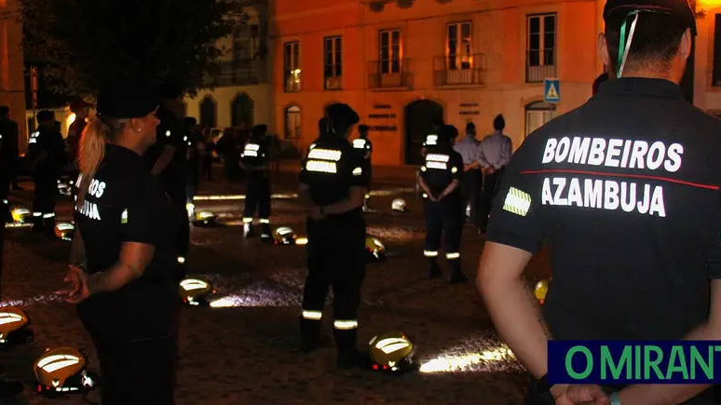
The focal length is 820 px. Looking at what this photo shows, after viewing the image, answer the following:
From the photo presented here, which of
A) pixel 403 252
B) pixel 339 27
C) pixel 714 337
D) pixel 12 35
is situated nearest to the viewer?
pixel 714 337

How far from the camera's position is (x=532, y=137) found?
229cm

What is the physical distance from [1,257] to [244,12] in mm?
40171

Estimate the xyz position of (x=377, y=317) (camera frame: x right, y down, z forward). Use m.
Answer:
(0.18, 1.18, 8.33)

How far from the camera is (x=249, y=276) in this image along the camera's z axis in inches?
420

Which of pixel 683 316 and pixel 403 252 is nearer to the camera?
pixel 683 316

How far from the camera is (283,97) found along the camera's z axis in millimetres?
43353

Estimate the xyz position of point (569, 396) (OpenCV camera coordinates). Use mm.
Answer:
(538, 498, 2093)

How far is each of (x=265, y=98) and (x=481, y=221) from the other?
1244 inches

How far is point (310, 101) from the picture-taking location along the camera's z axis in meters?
41.5

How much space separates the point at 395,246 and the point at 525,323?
11.0m

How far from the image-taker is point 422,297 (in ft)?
30.5

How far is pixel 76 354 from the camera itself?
6080 millimetres

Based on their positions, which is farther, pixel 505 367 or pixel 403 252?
pixel 403 252

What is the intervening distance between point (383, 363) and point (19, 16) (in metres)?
29.6

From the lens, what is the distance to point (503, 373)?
641 centimetres

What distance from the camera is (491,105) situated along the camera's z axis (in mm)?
32909

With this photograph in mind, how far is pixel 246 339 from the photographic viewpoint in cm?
752

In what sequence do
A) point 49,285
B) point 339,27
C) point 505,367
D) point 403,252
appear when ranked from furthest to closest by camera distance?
1. point 339,27
2. point 403,252
3. point 49,285
4. point 505,367

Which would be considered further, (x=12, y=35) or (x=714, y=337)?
(x=12, y=35)

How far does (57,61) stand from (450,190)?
22.4m

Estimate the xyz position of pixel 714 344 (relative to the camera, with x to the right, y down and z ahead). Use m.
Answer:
(0.87, 0.35, 2.00)

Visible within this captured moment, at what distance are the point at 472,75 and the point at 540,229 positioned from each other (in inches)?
1257
